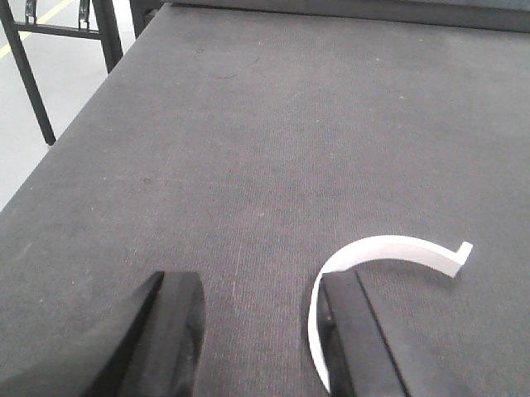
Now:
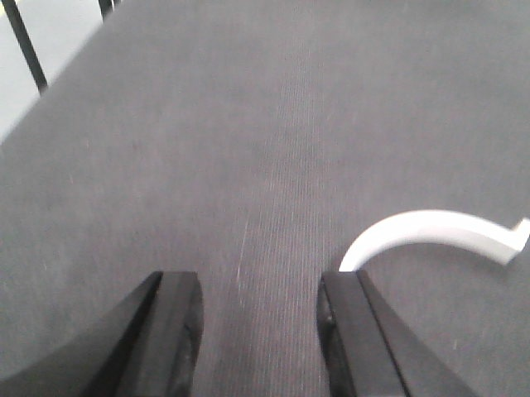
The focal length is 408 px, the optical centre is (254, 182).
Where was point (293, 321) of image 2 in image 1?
[279, 324]
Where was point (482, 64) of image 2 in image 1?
[441, 110]
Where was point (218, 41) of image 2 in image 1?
[215, 89]
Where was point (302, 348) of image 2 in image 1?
[286, 346]
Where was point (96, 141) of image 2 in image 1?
[112, 176]
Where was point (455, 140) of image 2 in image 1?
[415, 175]
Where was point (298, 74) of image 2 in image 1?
[284, 118]
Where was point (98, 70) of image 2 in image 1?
[112, 114]
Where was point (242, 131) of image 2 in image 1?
[236, 167]
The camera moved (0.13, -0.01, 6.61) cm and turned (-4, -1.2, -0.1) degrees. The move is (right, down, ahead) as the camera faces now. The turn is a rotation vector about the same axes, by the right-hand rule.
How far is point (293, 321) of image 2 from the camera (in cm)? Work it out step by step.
Same point in image 1: (279, 324)
Lens distortion: small
Without the rotation = (279, 324) rotated by (4, 1.2, 0.1) degrees = (287, 293)
Disparity in y = 293 − 321 = -28 px
Pixels from centre = 293 − 182 = 111 px
Depth = (focal length × move down − pixels from centre × move ahead) / disparity = (408 × (-0.01) − 111 × 6.61) / (-28) = (-4.08 − 733.71) / (-28) = -737.79 / (-28) = 26.3 cm
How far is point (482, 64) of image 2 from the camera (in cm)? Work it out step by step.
Same point in image 1: (441, 110)
Lens distortion: small
Without the rotation = (441, 110) rotated by (4, 1.2, 0.1) degrees = (455, 80)
Disparity in x = 455 − 482 = -27 px
Pixels from centre = 455 − 254 = 201 px
Depth = (focal length × move right − pixels from centre × move ahead) / disparity = (408 × 0.13 − 201 × 6.61) / (-27) = (53.04 − 1328.61) / (-27) = -1275.57 / (-27) = 47.2 cm
